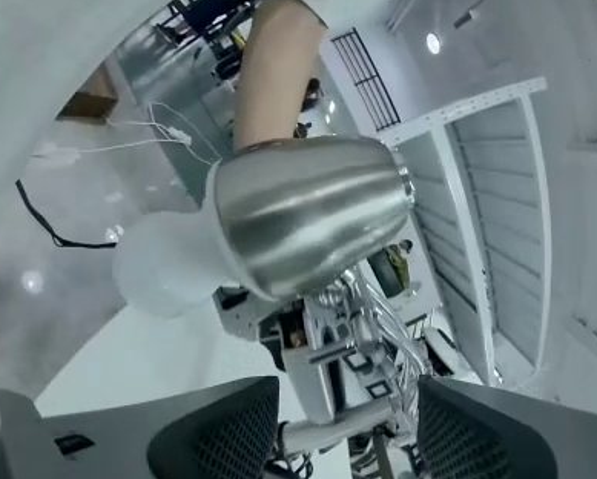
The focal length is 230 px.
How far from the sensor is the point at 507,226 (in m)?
0.972

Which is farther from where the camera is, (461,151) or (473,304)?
(461,151)

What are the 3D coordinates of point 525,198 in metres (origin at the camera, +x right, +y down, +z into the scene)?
(1.030, -0.222, 0.754)

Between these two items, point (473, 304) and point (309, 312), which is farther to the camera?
point (473, 304)

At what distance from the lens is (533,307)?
907 mm

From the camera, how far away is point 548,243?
27.33 inches

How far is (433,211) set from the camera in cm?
99.7

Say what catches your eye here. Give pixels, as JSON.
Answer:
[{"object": "thin joint rod", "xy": [333, 429]}, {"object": "chrome shade", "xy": [312, 217]}]

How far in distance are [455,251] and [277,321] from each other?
1036 millimetres

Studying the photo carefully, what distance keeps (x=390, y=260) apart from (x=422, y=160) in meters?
0.550

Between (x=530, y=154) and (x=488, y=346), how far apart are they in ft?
3.261

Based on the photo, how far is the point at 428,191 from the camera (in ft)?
3.083

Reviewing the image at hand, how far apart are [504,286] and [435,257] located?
0.612m

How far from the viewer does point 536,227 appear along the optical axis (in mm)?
738

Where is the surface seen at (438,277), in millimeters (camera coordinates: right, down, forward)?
(945, 247, 1370)

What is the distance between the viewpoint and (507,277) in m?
1.133

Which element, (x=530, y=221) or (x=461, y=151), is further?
(x=461, y=151)

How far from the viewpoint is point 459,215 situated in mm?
712
